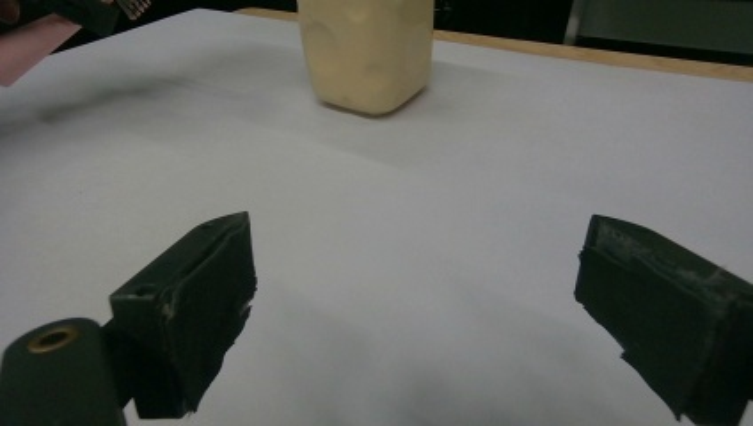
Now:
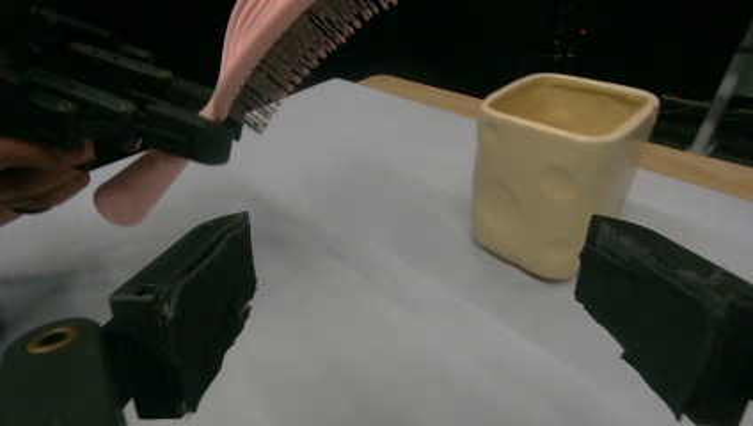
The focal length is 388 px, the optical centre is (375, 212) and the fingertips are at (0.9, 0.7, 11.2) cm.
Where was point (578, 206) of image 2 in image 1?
[374, 22]
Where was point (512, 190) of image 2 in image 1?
[326, 27]
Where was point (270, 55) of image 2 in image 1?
out of view
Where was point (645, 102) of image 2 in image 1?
out of view
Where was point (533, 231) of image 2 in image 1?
[351, 64]
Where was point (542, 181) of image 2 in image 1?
[346, 8]
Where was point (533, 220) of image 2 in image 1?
[348, 52]
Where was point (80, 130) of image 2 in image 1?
out of view
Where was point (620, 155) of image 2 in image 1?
out of view
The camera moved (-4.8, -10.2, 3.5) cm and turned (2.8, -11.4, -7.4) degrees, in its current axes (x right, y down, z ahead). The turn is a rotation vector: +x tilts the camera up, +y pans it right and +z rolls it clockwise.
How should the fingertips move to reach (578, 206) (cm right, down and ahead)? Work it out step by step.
Match in image 1: (374, 22)
Lens distortion: small
Corrected for the turn = (374, 22) rotated by (-2.8, 11.4, 7.4) degrees = (475, 47)
Shift in y = 47 - 206 = -159 px
Pixels from centre = 47 - 212 = -165 px
Depth = (focal length * move down - pixels from centre * move ahead) / shift = (388 * (-10.2) - (-165) * 3.5) / (-159) = (-3957.6 - (-577.5)) / (-159) = -3380.1 / (-159) = 21.3 cm
Right of the camera = (x - centre x) * depth / focal length = (578 - 375) * 21.3 / 388 = 11.1 cm
Down from the camera = (y - centre y) * depth / focal length = (206 - 212) * 21.3 / 388 = -0.3 cm
From the fingertips = (right, down, depth) - fingertips = (11.1, -0.3, 21.3) - (0.9, 0.7, 11.2) = (10.2, -1.0, 10.1) cm
Would the fingertips close on that exact spot? no
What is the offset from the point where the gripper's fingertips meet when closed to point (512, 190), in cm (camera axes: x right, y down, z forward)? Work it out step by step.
Match in image 1: (326, 27)
Lens distortion: small
Corrected for the turn = (326, 27) rotated by (-2.8, 11.4, 7.4) degrees = (426, 50)
Shift in y = 50 - 190 = -140 px
Pixels from centre = 50 - 212 = -162 px
Depth = (focal length * move down - pixels from centre * move ahead) / shift = (388 * (-10.2) - (-162) * 3.5) / (-140) = (-3957.6 - (-567)) / (-140) = -3390.6 / (-140) = 24.2 cm
Right of the camera = (x - centre x) * depth / focal length = (512 - 375) * 24.2 / 388 = 8.5 cm
Down from the camera = (y - centre y) * depth / focal length = (190 - 212) * 24.2 / 388 = -1.4 cm
From the fingertips = (right, down, depth) - fingertips = (8.5, -1.4, 24.2) - (0.9, 0.7, 11.2) = (7.6, -2.1, 13.0) cm
Would the fingertips close on that exact spot? no
